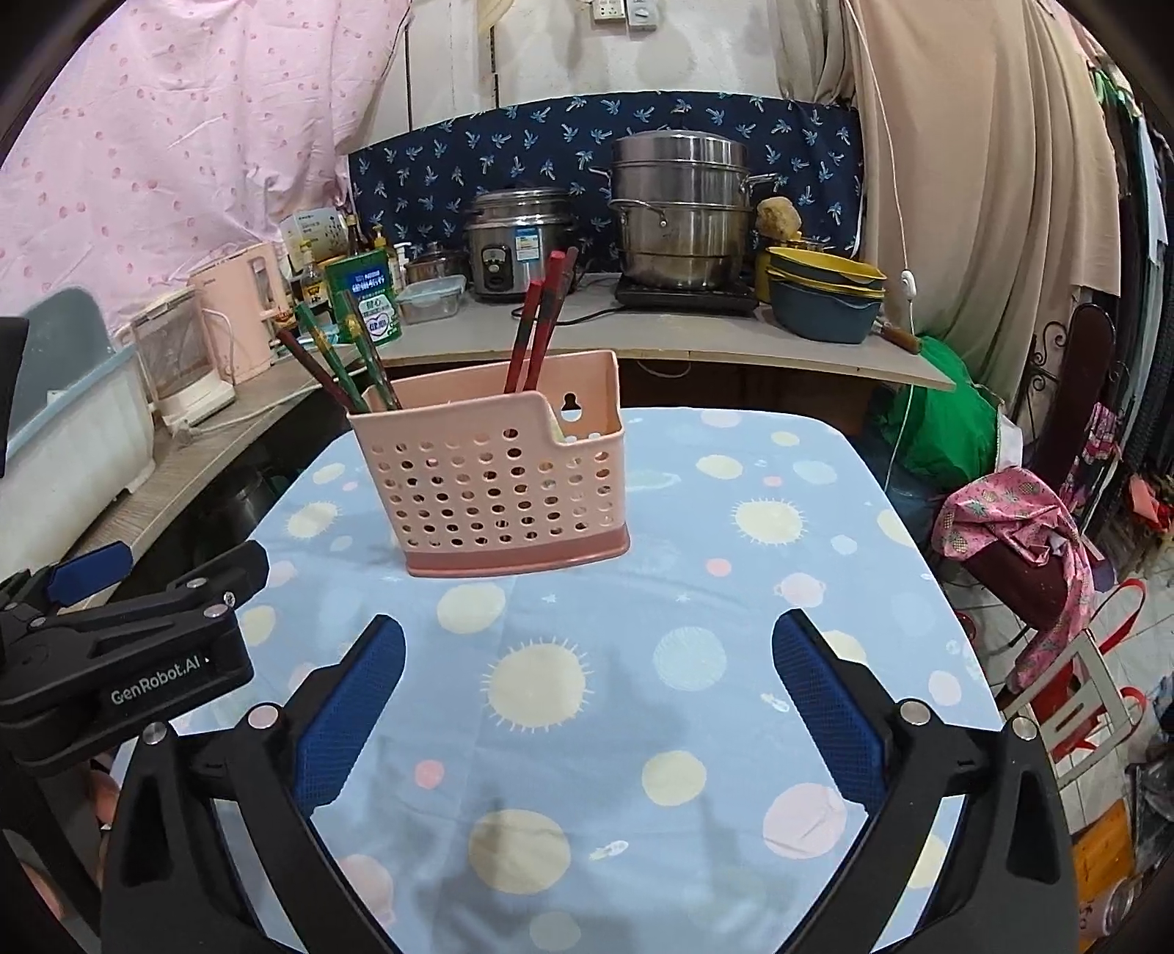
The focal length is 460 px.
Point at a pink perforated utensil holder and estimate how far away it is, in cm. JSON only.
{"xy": [483, 492], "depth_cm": 30.7}
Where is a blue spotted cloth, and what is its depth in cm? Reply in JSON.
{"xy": [588, 763], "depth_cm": 22.3}
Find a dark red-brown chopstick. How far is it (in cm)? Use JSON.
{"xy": [552, 310], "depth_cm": 22.4}
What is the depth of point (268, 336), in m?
0.681
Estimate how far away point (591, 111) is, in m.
0.852
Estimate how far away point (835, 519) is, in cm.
37.5
